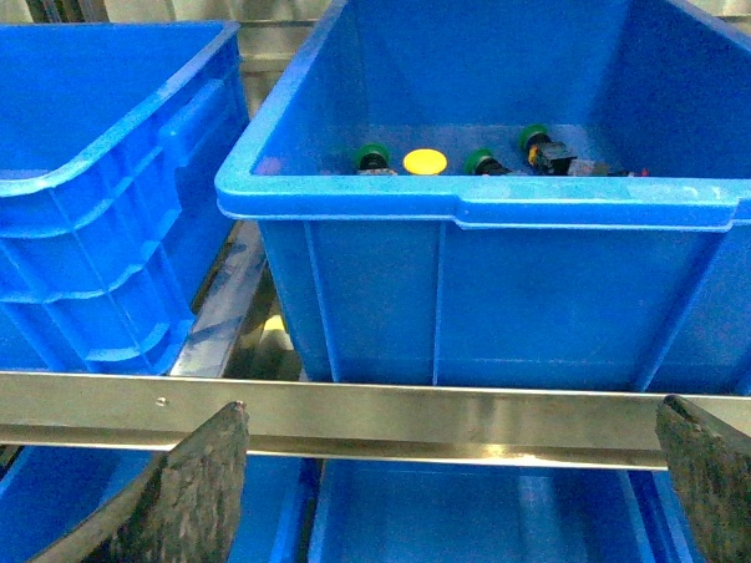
### Say someone nudges the bin at (615, 283) straight toward the middle of the picture. Would it slide right or left?
Left

### Which direction, right or left, would you tug the bin at (615, 283) to get it farther from the middle of the image?
Right

